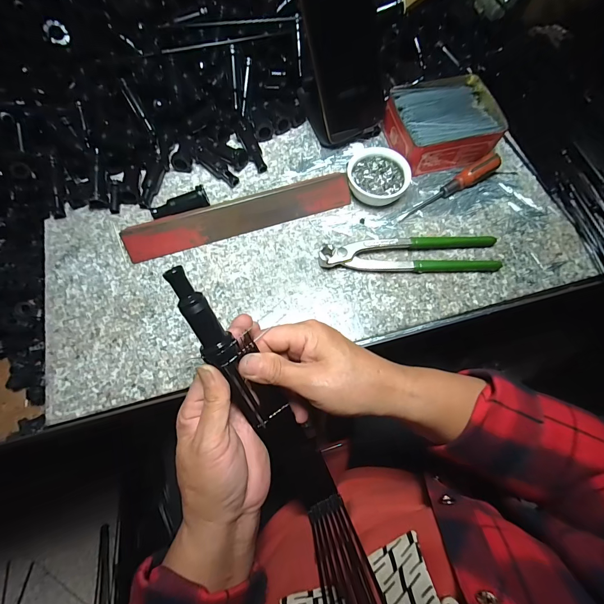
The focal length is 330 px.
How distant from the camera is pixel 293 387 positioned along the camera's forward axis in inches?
9.04

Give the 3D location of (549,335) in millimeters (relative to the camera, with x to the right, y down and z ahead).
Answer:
(490, 67, 647)

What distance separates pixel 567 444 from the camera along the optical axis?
24.5cm

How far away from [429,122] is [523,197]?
15.0cm

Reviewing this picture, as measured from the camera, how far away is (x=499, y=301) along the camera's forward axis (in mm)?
356

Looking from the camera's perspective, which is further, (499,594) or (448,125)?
(448,125)

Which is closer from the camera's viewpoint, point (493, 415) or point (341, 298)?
point (493, 415)

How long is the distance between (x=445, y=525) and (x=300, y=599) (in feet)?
0.364

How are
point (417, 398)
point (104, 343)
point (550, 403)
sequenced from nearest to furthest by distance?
point (417, 398) < point (550, 403) < point (104, 343)

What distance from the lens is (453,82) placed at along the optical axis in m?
0.422

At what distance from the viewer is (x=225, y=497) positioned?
213 millimetres

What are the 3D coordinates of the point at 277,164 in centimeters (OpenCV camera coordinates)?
(-3.1, -17.6, 41.9)

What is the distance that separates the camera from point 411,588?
202 millimetres

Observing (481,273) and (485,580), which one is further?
(481,273)

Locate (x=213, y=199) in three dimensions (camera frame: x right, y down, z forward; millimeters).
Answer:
(-108, -125, 398)

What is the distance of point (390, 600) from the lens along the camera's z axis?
206mm

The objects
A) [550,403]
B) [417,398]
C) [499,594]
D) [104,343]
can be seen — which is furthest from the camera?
[104,343]

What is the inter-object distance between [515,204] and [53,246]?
55.1 centimetres

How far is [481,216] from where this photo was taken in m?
0.395

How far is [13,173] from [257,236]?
0.968 ft

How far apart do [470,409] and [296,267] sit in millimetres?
215

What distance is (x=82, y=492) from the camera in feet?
3.275

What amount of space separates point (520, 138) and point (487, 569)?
0.482 metres
